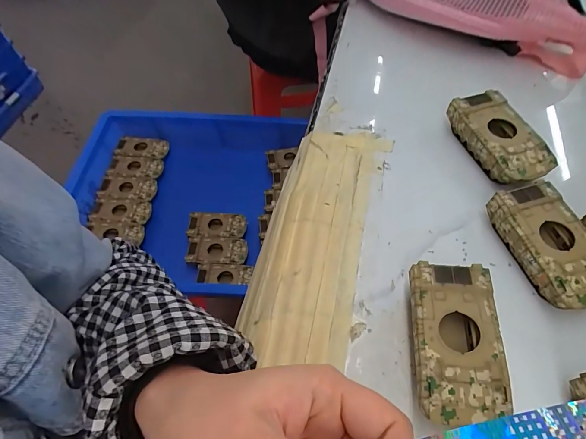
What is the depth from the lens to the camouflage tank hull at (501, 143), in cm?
29.1
